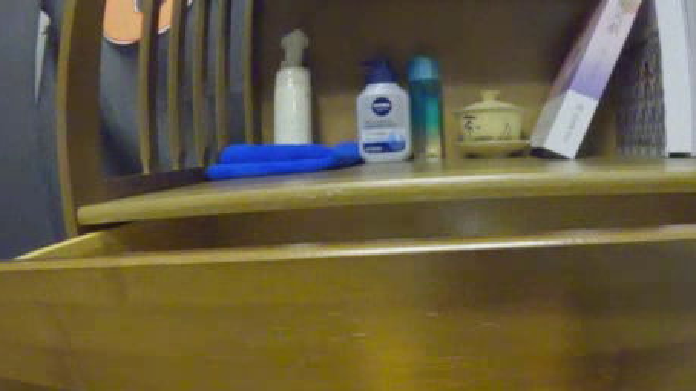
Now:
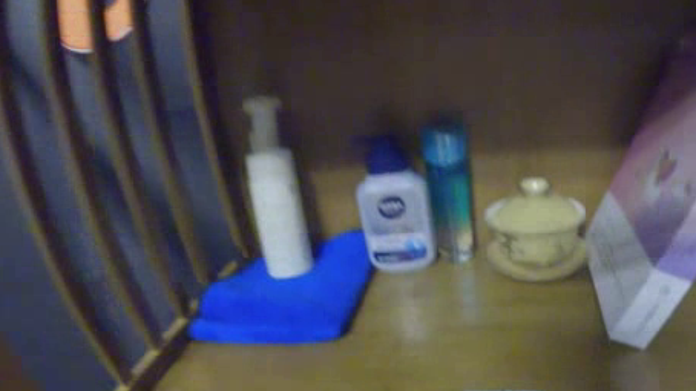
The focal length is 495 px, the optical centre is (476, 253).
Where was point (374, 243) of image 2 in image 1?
[365, 135]
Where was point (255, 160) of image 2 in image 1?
[283, 73]
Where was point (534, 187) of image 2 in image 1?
[489, 94]
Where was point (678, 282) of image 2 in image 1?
[587, 100]
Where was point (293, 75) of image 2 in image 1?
[318, 28]
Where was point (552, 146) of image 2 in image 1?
[503, 79]
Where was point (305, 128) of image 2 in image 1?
[322, 64]
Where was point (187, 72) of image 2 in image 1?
[245, 15]
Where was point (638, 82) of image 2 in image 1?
[561, 33]
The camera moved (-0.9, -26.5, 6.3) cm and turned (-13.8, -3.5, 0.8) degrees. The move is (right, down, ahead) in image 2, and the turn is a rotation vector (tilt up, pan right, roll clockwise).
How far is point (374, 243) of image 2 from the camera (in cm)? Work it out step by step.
In image 1: (365, 135)
Lens distortion: too large to triangulate
Estimated depth ≈ 43.0 cm
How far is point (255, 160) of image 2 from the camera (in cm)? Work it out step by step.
In image 1: (283, 73)
Lens distortion: too large to triangulate
Estimated depth ≈ 38.9 cm
